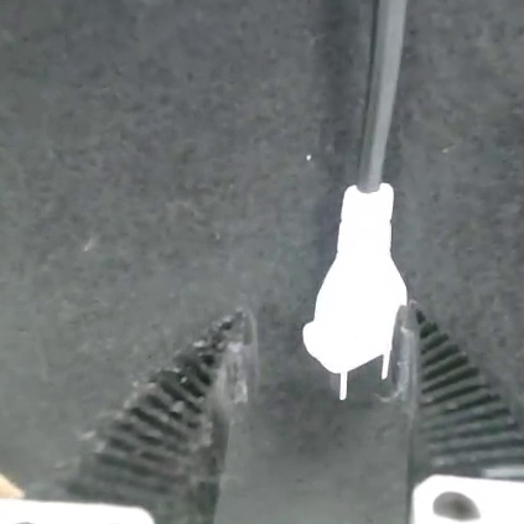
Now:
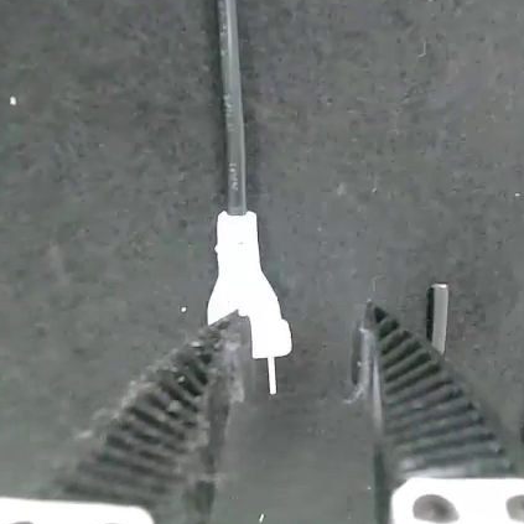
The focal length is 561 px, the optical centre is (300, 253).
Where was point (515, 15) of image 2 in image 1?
out of view
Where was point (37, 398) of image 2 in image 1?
[258, 386]
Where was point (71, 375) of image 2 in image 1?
[299, 376]
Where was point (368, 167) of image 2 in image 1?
out of view
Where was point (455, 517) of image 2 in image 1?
on the gripper
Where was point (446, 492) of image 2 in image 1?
on the gripper
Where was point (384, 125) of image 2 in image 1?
out of view
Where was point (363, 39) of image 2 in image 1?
out of view
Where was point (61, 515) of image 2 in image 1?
on the gripper
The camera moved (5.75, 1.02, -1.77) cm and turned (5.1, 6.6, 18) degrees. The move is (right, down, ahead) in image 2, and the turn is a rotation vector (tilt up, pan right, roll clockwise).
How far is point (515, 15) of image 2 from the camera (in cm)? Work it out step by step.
Same point in image 1: out of view, so can't triangulate
Estimated depth ≈ 15.1 cm
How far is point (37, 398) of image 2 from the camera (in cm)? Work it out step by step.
Same point in image 1: (258, 386)
Lens distortion: small
Corrected for the turn = (258, 386) rotated by (-5.1, -6.6, -18) degrees = (244, 458)
Disparity in x = 244 - 37 = 207 px
Pixels from centre = 244 - 300 = -56 px
Depth = (focal length · move right - pixels from centre · move ahead) / disparity = (561 · 5.75 - (-56) · (-1.77)) / 207 = (3225.75 - 99.12) / 207 = 3126.63 / 207 = 15.1 cm
